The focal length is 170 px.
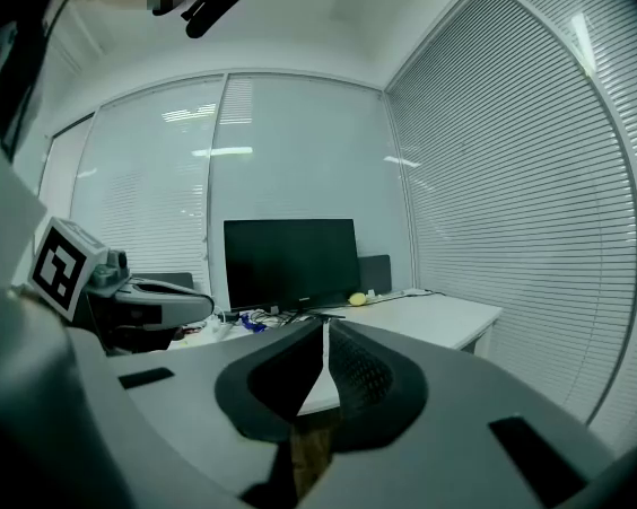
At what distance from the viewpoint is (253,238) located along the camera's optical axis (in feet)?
2.265

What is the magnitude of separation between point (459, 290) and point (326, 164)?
42.56 inches

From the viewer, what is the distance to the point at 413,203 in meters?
1.055

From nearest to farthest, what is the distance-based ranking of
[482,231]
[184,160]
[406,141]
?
[482,231] → [184,160] → [406,141]

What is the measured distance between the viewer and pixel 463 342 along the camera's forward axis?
410 millimetres

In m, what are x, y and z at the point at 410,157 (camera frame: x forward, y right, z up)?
(1.002, 0.656, 0.685)

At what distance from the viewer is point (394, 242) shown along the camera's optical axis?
1081 mm

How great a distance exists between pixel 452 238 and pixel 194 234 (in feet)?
4.668

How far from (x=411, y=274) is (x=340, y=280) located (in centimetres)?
60.5

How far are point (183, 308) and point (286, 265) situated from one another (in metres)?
0.593

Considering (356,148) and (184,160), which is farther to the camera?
(356,148)

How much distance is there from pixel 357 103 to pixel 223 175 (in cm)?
116.3

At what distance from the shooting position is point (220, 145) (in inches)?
33.74

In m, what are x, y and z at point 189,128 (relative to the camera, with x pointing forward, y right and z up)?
(0.798, -0.873, 0.807)

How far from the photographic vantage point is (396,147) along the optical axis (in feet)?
3.571

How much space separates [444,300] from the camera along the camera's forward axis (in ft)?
2.489

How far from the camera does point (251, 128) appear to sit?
2.924 feet

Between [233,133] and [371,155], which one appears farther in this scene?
[371,155]

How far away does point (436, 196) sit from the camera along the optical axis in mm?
852

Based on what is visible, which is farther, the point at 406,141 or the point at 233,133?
the point at 406,141

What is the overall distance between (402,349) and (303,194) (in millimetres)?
984

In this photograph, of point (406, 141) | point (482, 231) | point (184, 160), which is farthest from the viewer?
point (406, 141)

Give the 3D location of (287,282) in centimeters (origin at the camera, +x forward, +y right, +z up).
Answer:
(73.7, -13.5, -12.3)
